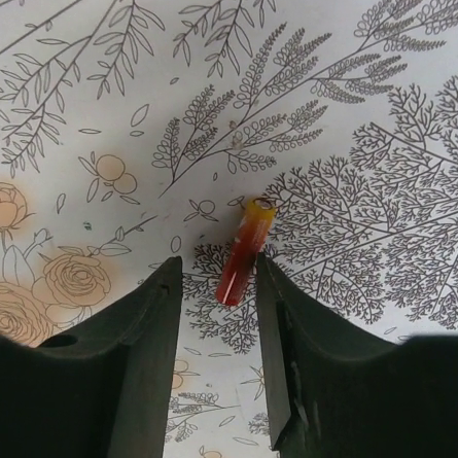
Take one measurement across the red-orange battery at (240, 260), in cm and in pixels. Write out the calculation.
True span ≈ 4.4 cm
Opposite edges: (224, 304), (265, 199)
Apparent span = √((265 - 224)² + (304 - 199)²) = 113 px
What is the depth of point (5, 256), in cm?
15.9
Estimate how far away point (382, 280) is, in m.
0.16
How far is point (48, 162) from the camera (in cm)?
14.0
